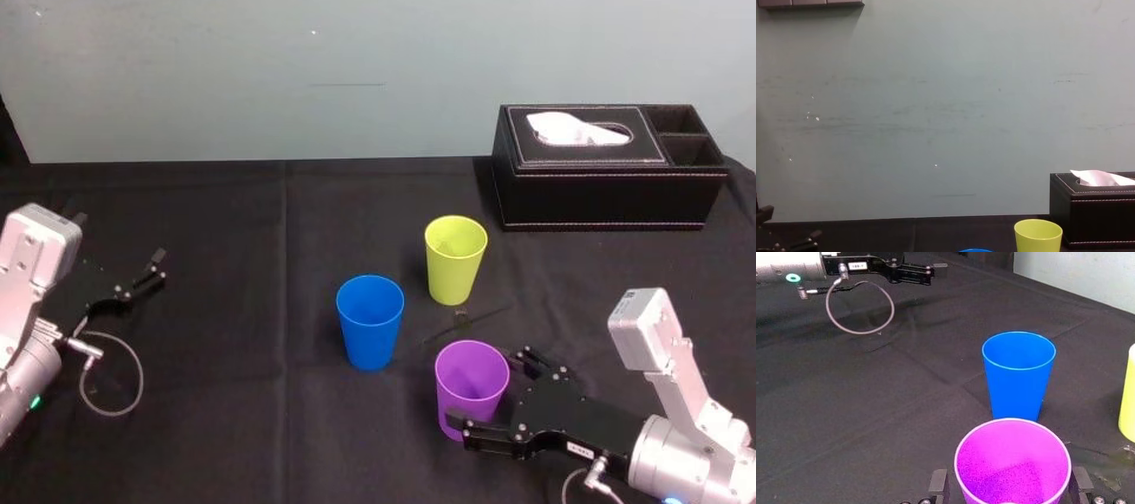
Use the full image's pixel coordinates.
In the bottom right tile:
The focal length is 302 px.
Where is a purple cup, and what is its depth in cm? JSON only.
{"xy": [1011, 478], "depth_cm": 21.8}
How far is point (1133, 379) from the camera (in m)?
0.25
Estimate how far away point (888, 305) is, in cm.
54.1
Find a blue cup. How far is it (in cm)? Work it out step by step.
Location: (1017, 374)
Edges: (985, 373), (1049, 377)
Span in the image = sqrt((1049 - 985)^2 + (377 - 373)^2) = 64 px
Physical span: about 5.5 cm
Depth = focal length * physical span / span in the image = 302 * 5.5 / 64 = 26.0 cm
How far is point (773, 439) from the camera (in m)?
0.29
